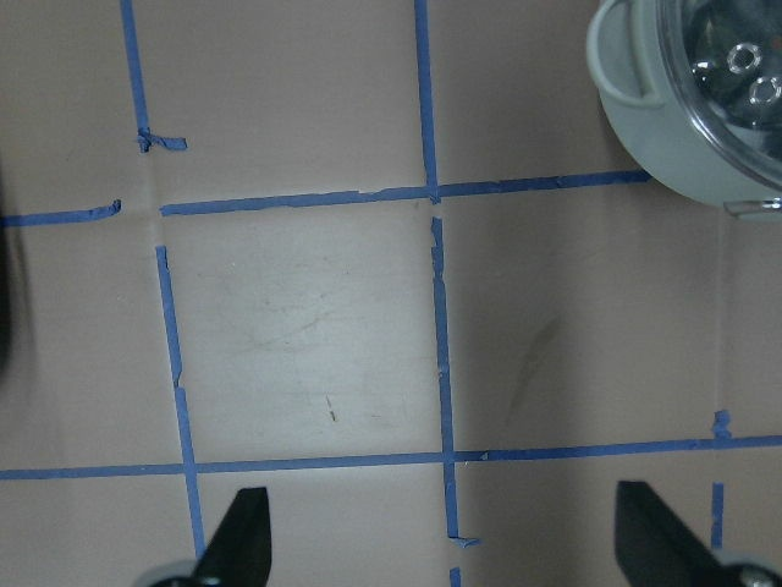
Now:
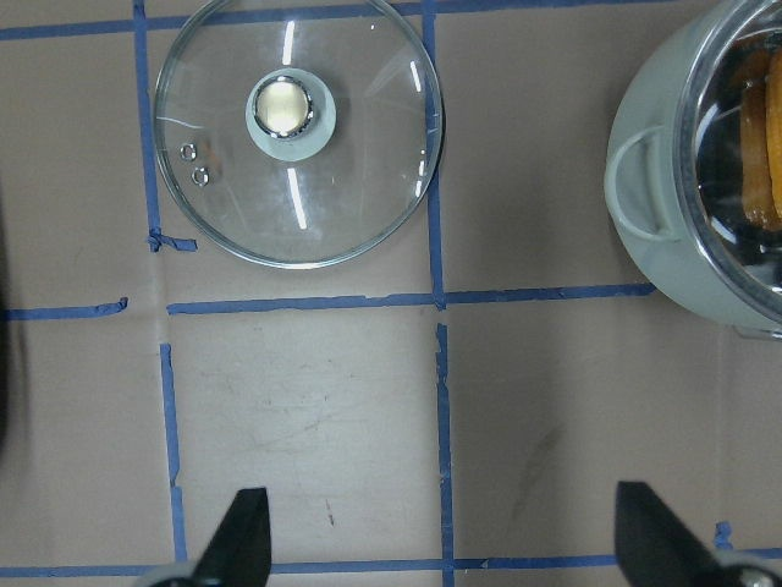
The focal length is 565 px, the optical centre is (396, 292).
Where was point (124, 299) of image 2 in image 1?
[117, 201]
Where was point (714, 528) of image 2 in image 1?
[713, 417]
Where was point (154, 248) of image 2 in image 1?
[144, 148]
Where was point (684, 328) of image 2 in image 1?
[684, 215]
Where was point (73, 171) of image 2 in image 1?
[59, 71]
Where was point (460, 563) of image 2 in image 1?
[460, 455]
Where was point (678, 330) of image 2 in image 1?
[677, 217]
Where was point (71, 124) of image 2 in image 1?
[54, 21]
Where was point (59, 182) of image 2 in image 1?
[45, 84]
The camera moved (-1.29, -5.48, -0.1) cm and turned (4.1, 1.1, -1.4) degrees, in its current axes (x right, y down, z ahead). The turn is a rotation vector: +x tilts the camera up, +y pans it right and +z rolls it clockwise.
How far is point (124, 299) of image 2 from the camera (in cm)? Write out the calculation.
In image 1: (117, 201)
Lens distortion: small
Without the rotation = (117, 201) rotated by (-4.1, -1.1, 1.4) degrees = (108, 235)
Shift in y = 235 − 299 = -64 px
Pixels from centre = 235 − 292 = -57 px
Depth = (focal length × move down − pixels from centre × move ahead) / shift = (565 × (-5.48) − (-57) × (-0.1)) / (-64) = (-3096.2 − 5.7) / (-64) = -3101.9 / (-64) = 48.5 cm
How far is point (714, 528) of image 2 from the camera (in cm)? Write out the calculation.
In image 1: (713, 417)
Lens distortion: small
Without the rotation = (713, 417) rotated by (-4.1, -1.1, 1.4) degrees = (701, 466)
Shift in y = 466 − 528 = -62 px
Pixels from centre = 466 − 292 = 174 px
Depth = (focal length × move down − pixels from centre × move ahead) / shift = (565 × (-5.48) − 174 × (-0.1)) / (-62) = (-3096.2 − (-17.4)) / (-62) = -3078.8 / (-62) = 49.7 cm
